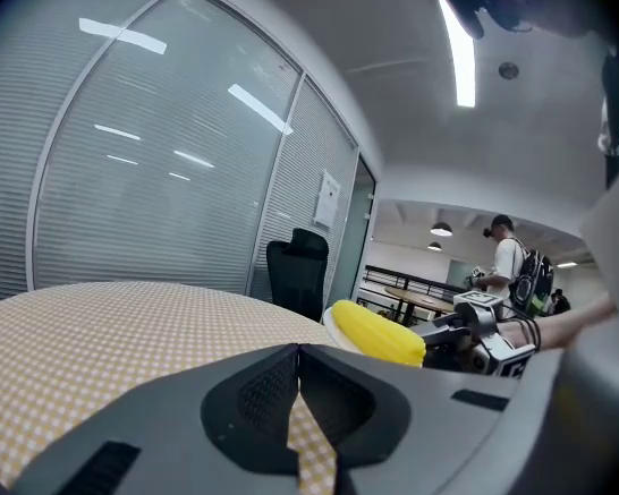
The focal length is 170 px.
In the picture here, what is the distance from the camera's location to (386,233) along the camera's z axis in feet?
11.959

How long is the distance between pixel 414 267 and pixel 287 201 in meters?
3.138

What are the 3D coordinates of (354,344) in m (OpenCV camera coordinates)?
(0.057, 0.118, 0.188)

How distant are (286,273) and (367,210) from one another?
7.421 feet

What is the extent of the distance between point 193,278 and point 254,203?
562mm

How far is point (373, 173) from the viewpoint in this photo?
2.555 meters

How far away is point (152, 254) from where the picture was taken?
58.4 centimetres

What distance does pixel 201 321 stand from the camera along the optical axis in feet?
1.303

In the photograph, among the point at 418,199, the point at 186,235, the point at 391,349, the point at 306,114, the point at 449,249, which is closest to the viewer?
the point at 391,349

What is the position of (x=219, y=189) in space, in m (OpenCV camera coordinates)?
(-0.467, -0.314, 0.813)

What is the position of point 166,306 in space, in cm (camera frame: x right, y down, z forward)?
(-43.7, 17.6, 40.1)

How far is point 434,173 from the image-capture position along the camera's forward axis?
93.62 inches

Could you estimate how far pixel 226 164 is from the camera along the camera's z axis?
2.679 feet

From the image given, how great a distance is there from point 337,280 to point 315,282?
1.259m

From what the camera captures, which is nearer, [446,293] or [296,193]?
[296,193]

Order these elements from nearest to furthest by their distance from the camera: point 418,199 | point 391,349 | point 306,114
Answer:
point 391,349
point 306,114
point 418,199

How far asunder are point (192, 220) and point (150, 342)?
0.634 metres

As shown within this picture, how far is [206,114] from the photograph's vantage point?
665 millimetres

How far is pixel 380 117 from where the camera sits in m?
2.514

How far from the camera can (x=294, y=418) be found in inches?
7.60

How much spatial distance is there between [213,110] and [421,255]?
12.590 ft

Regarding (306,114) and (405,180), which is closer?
(306,114)

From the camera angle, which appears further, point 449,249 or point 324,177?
point 449,249
